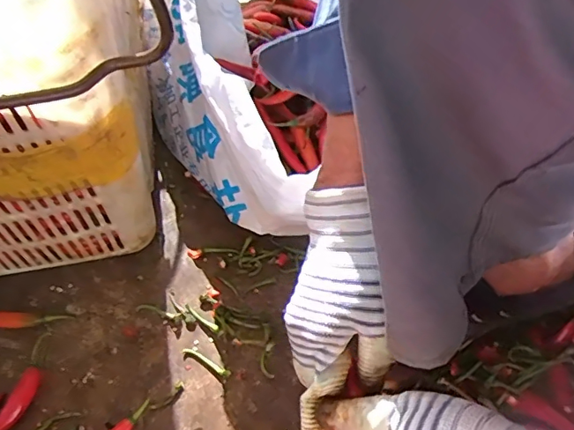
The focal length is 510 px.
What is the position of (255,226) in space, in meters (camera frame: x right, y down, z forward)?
(-0.034, 0.012, 0.533)

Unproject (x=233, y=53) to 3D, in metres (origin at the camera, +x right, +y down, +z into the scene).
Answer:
(-0.059, -0.177, 0.553)

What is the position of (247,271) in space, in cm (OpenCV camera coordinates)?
(-4.3, 6.1, 54.6)

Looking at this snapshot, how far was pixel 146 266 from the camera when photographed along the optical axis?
0.556 metres

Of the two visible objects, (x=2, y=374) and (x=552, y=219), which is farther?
(x=2, y=374)

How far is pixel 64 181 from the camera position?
421 mm

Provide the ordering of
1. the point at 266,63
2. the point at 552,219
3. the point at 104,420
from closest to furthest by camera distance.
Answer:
the point at 552,219 → the point at 266,63 → the point at 104,420

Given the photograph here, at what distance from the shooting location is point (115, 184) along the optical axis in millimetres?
448

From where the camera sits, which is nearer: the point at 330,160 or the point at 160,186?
the point at 330,160

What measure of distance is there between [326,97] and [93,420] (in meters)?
0.351

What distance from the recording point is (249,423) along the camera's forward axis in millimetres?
455

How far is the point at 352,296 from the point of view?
33.6 centimetres

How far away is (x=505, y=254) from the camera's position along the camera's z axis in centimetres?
35.4

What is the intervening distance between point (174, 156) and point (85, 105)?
292 millimetres

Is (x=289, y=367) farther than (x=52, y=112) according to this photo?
Yes

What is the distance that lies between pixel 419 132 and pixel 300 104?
0.358m

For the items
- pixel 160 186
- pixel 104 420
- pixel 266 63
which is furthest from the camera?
pixel 160 186

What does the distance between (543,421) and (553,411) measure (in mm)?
11

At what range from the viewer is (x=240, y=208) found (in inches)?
21.31

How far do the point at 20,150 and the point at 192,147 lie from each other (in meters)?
0.220

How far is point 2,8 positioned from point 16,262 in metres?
0.307

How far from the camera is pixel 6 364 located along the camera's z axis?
1.607ft

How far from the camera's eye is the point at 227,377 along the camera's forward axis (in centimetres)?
47.9
